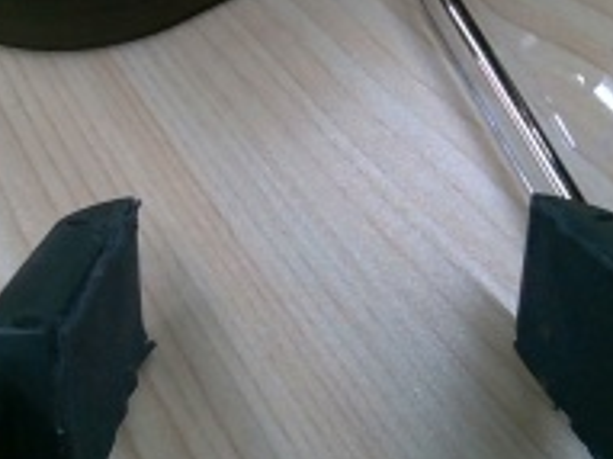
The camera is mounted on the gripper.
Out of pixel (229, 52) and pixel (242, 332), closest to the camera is pixel (242, 332).
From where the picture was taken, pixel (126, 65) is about 13.1 cm away.
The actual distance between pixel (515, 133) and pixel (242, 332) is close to 6.1 cm.
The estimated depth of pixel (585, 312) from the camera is 7.8 cm.
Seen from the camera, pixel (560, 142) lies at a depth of 12.6 cm.
